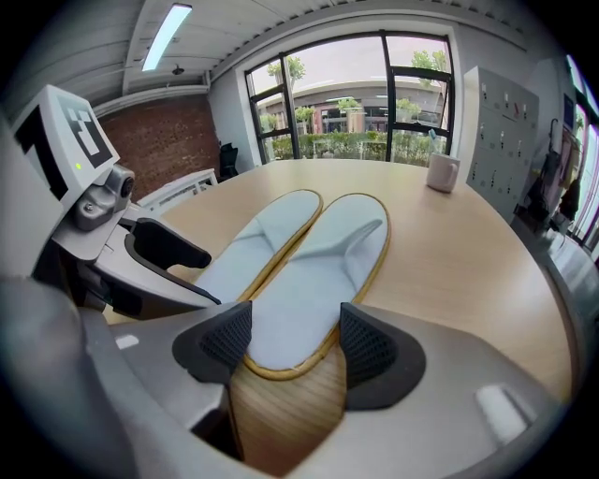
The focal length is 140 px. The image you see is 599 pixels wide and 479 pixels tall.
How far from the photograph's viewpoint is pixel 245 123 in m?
2.324

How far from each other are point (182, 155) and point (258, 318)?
3.795 metres

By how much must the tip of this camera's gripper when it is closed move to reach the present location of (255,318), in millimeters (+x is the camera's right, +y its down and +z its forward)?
(-26, 12, -10)

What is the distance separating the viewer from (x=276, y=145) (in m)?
2.707

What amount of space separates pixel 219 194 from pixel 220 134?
3.636 m

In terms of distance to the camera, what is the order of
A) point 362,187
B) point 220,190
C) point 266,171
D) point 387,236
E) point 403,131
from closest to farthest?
point 387,236 → point 362,187 → point 220,190 → point 266,171 → point 403,131

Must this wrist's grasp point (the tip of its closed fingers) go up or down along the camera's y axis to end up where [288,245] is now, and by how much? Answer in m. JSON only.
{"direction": "up", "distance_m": 0.042}

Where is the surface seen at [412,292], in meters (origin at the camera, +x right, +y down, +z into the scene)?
(0.104, 0.053, 0.102)

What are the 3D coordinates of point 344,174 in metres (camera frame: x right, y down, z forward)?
(0.153, -0.194, 0.422)

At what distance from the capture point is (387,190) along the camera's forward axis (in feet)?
0.956

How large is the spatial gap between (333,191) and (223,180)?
2.826m

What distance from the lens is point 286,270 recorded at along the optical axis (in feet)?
0.389

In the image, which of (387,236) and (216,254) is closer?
(387,236)

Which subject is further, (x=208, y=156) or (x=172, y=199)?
(x=208, y=156)

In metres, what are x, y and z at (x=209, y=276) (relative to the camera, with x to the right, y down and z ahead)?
(-0.104, 0.050, 0.145)

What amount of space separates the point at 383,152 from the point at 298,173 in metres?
2.189

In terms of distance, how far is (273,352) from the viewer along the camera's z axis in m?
0.078

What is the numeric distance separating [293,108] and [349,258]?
2.937 metres

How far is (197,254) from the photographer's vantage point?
149mm

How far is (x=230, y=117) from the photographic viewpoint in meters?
2.353

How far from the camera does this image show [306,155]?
2528mm

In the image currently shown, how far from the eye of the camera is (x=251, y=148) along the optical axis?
266.6 centimetres

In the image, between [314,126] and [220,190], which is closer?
[220,190]

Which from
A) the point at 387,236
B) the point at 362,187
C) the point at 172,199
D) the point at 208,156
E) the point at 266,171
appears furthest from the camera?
the point at 208,156

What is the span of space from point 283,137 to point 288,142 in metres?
0.167

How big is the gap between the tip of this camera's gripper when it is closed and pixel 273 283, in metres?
0.019

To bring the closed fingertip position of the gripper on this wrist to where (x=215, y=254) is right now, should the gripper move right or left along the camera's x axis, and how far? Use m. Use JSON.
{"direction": "left", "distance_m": 0.110}
